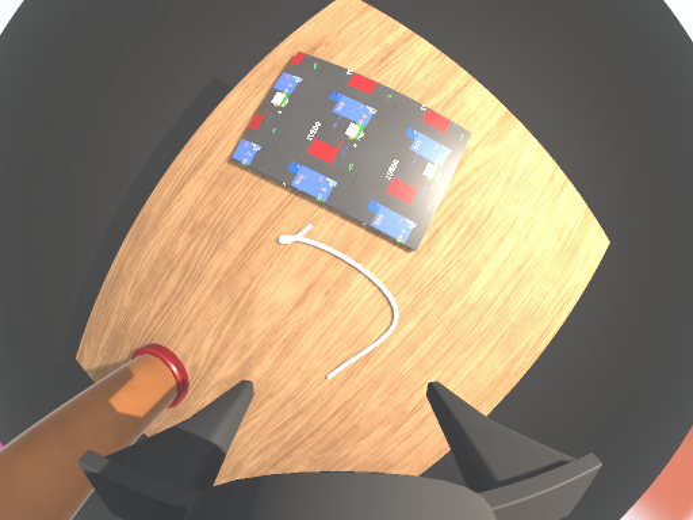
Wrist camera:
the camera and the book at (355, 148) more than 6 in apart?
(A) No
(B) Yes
(B) Yes
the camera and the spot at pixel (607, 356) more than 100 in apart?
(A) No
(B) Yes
(A) No
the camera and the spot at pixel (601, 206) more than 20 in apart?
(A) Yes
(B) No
(A) Yes
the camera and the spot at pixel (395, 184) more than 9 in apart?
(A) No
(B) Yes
(B) Yes
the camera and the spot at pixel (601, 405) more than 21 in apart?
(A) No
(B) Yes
(B) Yes
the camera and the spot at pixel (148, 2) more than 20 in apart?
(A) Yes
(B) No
(A) Yes
